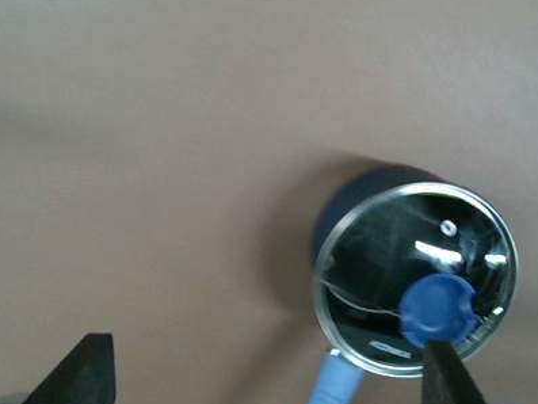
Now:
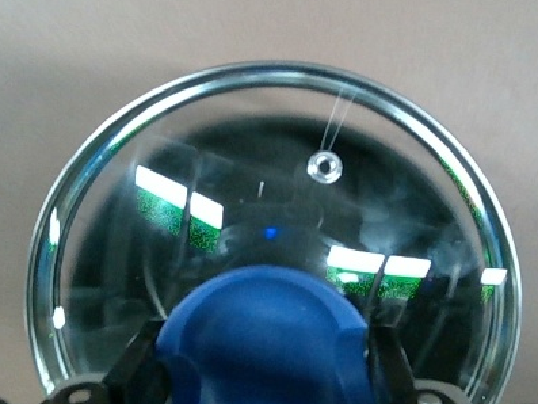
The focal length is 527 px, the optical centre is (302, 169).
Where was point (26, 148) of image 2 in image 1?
[245, 177]
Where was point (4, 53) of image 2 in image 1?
[236, 121]
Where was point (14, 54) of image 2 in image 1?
[242, 122]
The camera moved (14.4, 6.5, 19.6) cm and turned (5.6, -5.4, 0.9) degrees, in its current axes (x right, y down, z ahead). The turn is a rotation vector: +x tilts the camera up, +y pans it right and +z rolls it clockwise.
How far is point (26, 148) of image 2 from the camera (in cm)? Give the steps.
Match in image 1: (245, 177)
Lens distortion: small
Without the rotation = (245, 177) rotated by (-5.6, 5.4, -0.9) degrees = (295, 229)
Shift in x = 295 - 26 = 269 px
Pixels from centre = 295 - 302 = -7 px
Depth = (focal length * move right - pixels from centre * move ahead) / shift = (527 * 14.4 - (-7) * 19.6) / 269 = (7588.8 - (-137.2)) / 269 = 7726 / 269 = 28.7 cm
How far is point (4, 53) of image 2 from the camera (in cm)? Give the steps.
Match in image 1: (236, 121)
Lens distortion: small
Without the rotation = (236, 121) rotated by (-5.6, 5.4, -0.9) degrees = (286, 173)
Shift in x = 286 - 4 = 282 px
Pixels from centre = 286 - 302 = -16 px
Depth = (focal length * move right - pixels from centre * move ahead) / shift = (527 * 14.4 - (-16) * 19.6) / 282 = (7588.8 - (-313.6)) / 282 = 7902.4 / 282 = 28.0 cm
